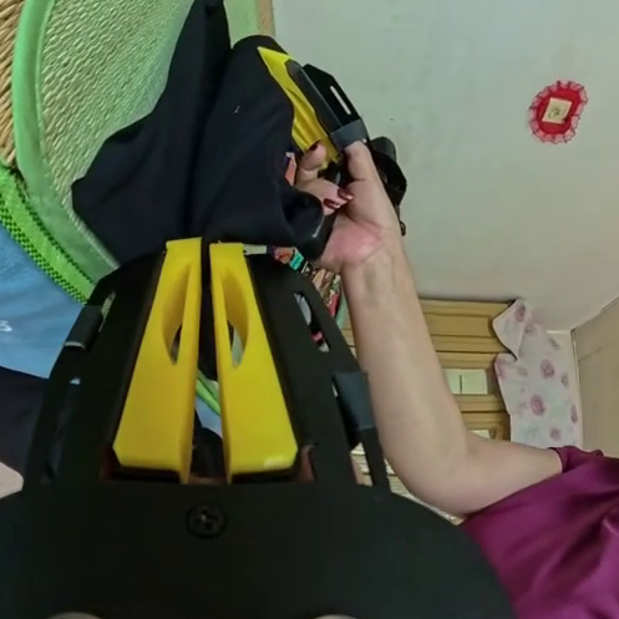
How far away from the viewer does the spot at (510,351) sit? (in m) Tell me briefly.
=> Maybe 3.0 m.
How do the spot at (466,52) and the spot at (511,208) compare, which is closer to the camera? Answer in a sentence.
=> The spot at (466,52) is nearer the lens.
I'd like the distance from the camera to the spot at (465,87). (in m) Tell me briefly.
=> Somewhere near 1.4 m.
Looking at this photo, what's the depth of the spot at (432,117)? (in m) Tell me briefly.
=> Approximately 1.6 m.
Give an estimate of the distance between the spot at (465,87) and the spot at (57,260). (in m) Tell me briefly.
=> 1.8 m or so.
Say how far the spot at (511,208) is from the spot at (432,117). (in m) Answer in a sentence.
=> It comes to 1.0 m.
